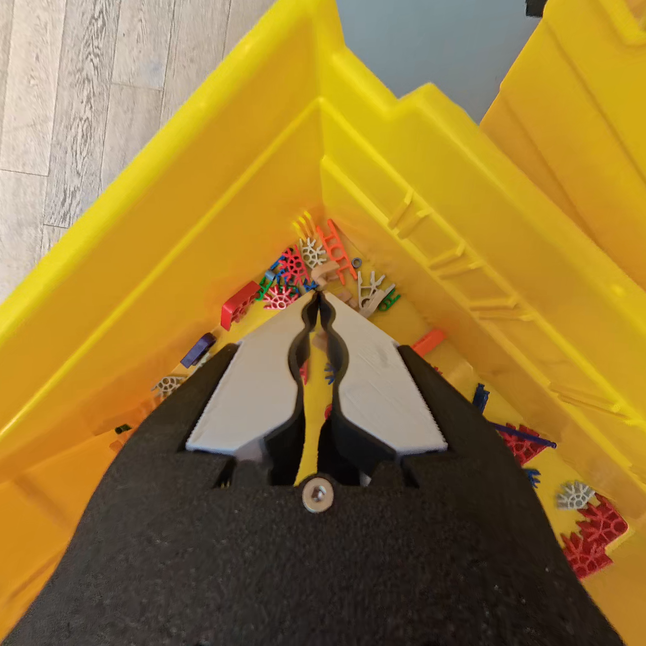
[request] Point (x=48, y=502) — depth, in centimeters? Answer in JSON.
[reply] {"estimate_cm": 12.5}
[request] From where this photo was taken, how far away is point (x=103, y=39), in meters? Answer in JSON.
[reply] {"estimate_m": 0.826}
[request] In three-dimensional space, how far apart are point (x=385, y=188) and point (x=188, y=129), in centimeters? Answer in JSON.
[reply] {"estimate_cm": 6.2}
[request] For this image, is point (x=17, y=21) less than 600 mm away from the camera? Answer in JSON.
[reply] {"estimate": false}
